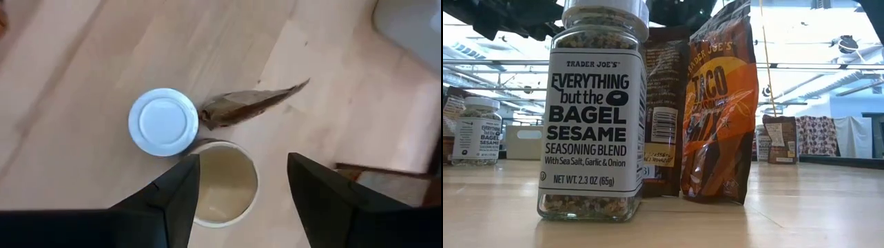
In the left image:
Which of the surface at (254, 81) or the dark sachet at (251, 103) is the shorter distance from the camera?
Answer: dark sachet at (251, 103)
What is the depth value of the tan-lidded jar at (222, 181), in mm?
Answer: 152
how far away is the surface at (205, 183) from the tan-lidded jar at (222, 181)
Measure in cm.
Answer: 1.2
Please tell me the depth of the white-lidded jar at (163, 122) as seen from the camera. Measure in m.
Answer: 0.142
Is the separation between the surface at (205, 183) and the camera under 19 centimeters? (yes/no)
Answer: yes
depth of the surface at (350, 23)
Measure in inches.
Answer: 12.1
